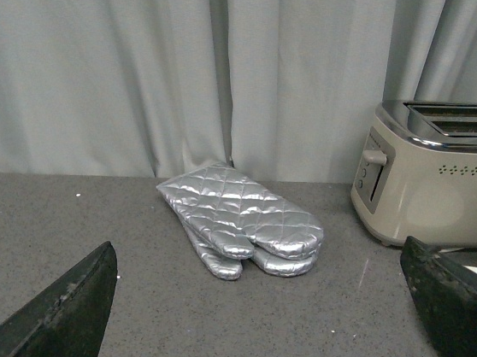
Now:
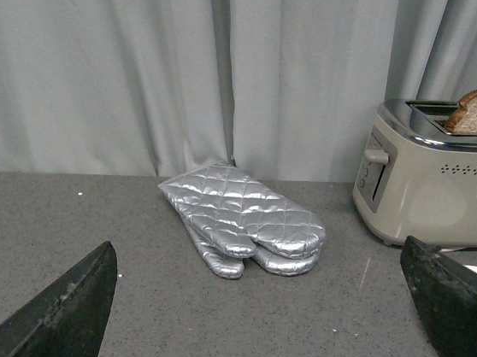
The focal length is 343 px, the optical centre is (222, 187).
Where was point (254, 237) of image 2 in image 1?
[252, 238]
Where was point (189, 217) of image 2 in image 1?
[187, 218]
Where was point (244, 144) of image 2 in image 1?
[243, 145]
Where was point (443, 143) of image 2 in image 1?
[440, 143]
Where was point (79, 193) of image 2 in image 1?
[78, 194]
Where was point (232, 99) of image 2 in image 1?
[230, 100]
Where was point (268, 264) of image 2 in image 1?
[267, 265]
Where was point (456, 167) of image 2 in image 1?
[453, 168]
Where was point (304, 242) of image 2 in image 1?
[303, 243]
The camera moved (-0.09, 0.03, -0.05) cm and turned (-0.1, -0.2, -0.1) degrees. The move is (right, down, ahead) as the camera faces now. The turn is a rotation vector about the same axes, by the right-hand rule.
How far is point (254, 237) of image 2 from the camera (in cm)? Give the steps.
Match in image 1: (252, 238)
Lens distortion: small
Corrected for the turn = (252, 238) rotated by (0.1, 0.2, 0.1) degrees = (253, 237)
Shift in x = 253 - 254 = -1 px, too small to triangulate
Depth ≈ 49.1 cm
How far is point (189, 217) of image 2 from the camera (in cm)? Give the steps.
Match in image 1: (187, 218)
Lens distortion: small
Corrected for the turn = (187, 218) rotated by (0.1, 0.2, 0.1) degrees = (188, 217)
Shift in x = 188 - 189 = -1 px, too small to triangulate
Depth ≈ 52.9 cm
